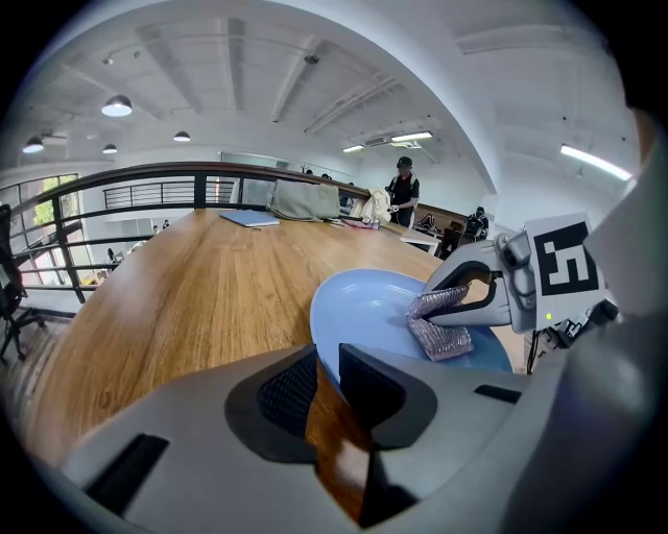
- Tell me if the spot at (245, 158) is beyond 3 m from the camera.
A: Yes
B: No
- A
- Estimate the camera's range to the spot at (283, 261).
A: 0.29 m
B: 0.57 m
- A
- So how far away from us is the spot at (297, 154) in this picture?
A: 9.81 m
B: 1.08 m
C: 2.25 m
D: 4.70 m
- D
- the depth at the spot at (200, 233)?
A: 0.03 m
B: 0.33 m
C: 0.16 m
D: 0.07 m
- B
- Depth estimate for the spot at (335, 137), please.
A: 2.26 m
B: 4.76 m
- B
